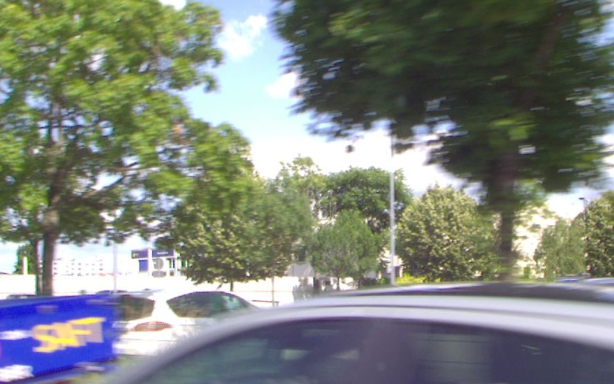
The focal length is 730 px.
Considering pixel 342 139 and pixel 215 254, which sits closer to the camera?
pixel 342 139

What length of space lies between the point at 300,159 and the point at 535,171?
47939mm

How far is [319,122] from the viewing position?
9.32m

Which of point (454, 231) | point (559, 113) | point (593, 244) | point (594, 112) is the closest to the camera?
point (559, 113)

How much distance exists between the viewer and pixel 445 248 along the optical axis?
142ft

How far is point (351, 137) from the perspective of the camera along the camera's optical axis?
9.58 metres

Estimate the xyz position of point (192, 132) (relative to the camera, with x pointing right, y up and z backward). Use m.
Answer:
(-2.21, 1.08, -14.43)

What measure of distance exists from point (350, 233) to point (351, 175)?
5.74 metres

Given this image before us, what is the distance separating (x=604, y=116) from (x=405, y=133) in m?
2.65

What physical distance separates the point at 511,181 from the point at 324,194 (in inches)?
2031

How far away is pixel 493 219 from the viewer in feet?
29.5

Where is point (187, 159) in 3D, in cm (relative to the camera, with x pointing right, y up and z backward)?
(-241, 62, -1505)

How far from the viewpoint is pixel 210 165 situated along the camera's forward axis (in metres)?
13.3

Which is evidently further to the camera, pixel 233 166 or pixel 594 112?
pixel 233 166

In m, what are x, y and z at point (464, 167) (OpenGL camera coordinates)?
(1.81, 0.26, -8.37)

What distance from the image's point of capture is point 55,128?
47.4 feet

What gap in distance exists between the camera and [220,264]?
3429 cm

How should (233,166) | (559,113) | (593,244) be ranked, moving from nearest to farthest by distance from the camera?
(559,113)
(233,166)
(593,244)

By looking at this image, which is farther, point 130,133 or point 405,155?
point 130,133

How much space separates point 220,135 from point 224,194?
1.09 m

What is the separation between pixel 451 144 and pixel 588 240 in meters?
50.2

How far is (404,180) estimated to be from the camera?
2320 inches

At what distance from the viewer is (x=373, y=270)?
52536 mm
